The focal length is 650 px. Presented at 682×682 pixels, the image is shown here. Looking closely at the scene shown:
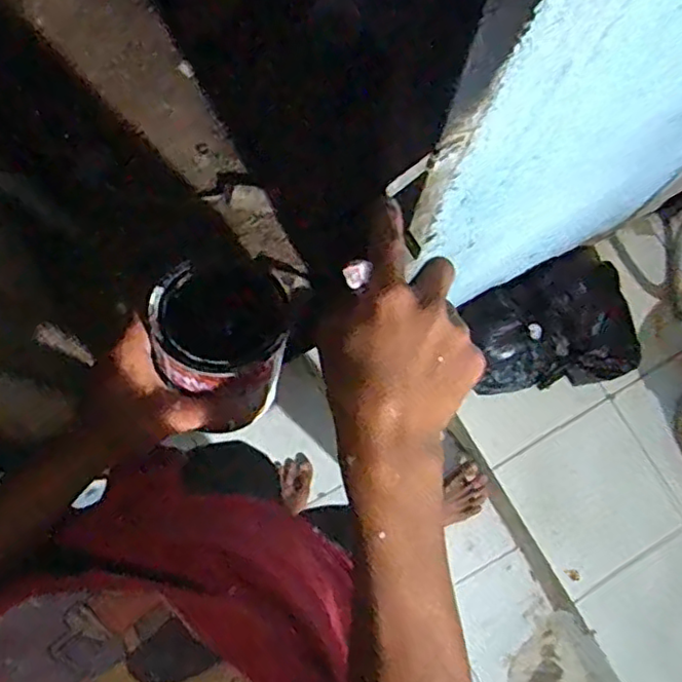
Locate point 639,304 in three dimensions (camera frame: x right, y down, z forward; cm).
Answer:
(66.1, -8.1, 143.5)

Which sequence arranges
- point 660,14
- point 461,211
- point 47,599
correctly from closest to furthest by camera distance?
point 47,599, point 660,14, point 461,211

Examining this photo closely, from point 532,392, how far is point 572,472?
0.674 feet

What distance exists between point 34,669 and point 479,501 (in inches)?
44.82

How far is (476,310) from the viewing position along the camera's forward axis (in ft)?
4.217

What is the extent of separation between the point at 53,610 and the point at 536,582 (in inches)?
47.92

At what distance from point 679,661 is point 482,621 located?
0.390 m

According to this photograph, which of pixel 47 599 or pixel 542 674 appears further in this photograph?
pixel 542 674

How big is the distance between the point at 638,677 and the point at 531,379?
0.636m

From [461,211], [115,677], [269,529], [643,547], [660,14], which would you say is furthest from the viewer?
[643,547]

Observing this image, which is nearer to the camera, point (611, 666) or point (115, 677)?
point (115, 677)

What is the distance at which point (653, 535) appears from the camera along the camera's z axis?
1.309 m

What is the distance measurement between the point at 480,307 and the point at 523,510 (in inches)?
18.53

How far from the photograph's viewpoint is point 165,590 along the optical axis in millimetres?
417

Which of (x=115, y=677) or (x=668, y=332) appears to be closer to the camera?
(x=115, y=677)

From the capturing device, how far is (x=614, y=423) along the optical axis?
1362 millimetres

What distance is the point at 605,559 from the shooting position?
4.367 ft

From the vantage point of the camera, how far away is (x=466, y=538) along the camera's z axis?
1371 millimetres

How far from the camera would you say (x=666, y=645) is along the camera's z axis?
1.312 metres

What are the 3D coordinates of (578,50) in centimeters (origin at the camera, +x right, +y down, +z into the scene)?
(14.8, -18.0, 40.3)

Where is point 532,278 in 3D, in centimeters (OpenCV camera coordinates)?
(38.4, -12.5, 129.9)

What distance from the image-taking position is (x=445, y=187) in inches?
22.10

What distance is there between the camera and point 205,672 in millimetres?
358
